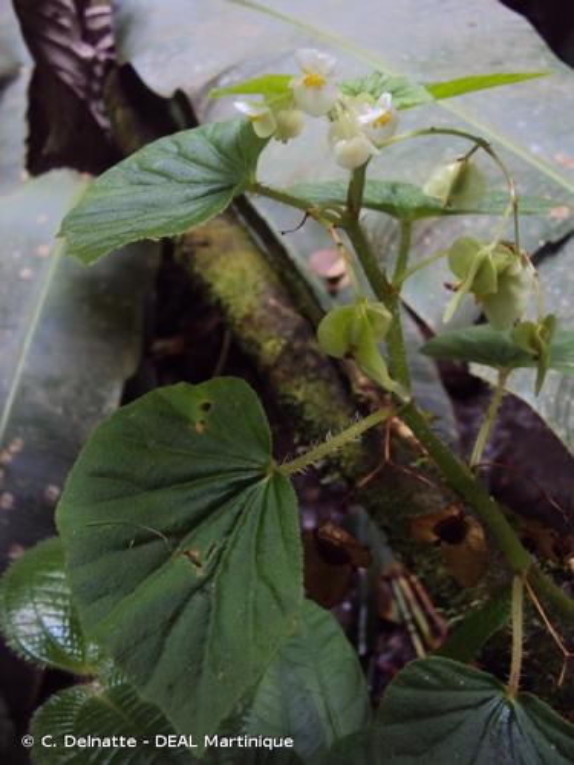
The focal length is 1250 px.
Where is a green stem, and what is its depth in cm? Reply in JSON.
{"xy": [386, 299], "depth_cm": 40.8}
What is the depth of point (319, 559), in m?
0.480
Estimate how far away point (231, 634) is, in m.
0.361
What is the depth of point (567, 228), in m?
0.517
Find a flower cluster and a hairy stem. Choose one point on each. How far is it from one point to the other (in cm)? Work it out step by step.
Flower cluster: pixel (328, 104), depth ≈ 37.5 cm
Hairy stem: pixel (516, 637), depth ≈ 39.1 cm
Gap across the image ≈ 17.4 cm
Depth gap = 39.1 - 37.5 = 1.6 cm
Straight-line distance = sqrt(gap across the image^2 + depth gap^2) = sqrt(17.4^2 + 1.6^2) = 17.5 cm
